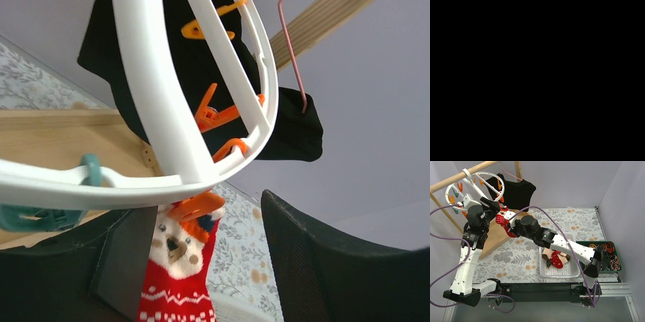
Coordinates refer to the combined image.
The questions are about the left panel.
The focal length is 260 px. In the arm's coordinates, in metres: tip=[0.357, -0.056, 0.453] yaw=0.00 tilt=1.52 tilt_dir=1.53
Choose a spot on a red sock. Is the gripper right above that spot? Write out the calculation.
Red sock: pixel (178, 282)
Going straight down, the gripper lands at: (24, 292)
Gap right in the image: about 0.030 m
Gap up in the image: about -0.033 m, after correcting for the viewing angle (in raw pixels, the point is above the landing spot)
Image right, in the arm's axes = (cos(yaw), sin(yaw)) = (cos(0.00), sin(0.00)) = (1.000, 0.000)
Image up, in the arm's axes = (-sin(yaw), cos(yaw)) = (0.000, 1.000)
Move = gap right * image right + gap up * image up = 0.030 * (1.000, 0.000) + (-0.033) * (0.000, 1.000) = (0.030, -0.033) m
Target = tip + move = (0.357, -0.056) + (0.030, -0.033) = (0.387, -0.089) m
Length of the move = sqrt(0.030^2 + (-0.033)^2) = 0.045 m
Lined up (within 0.02 m)? 0.045 >= 0.02, so no
